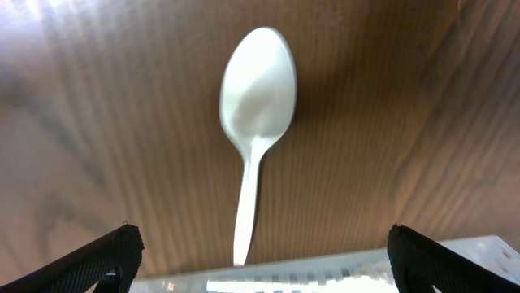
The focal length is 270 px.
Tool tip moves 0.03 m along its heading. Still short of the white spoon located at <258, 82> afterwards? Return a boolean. True
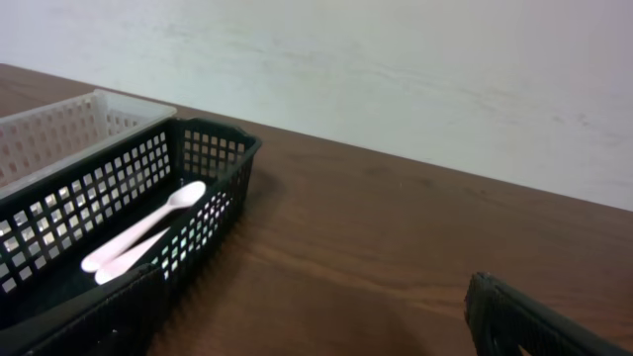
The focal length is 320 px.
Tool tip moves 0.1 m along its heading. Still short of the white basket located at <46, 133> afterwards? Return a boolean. True
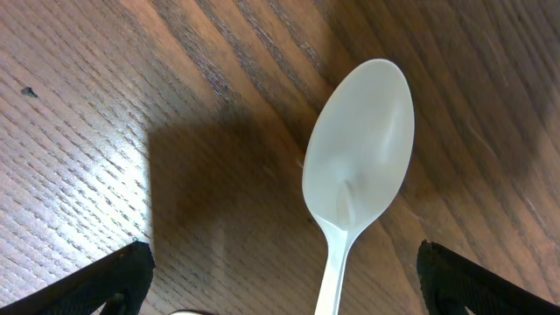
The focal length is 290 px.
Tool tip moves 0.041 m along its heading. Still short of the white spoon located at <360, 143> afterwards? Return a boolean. False
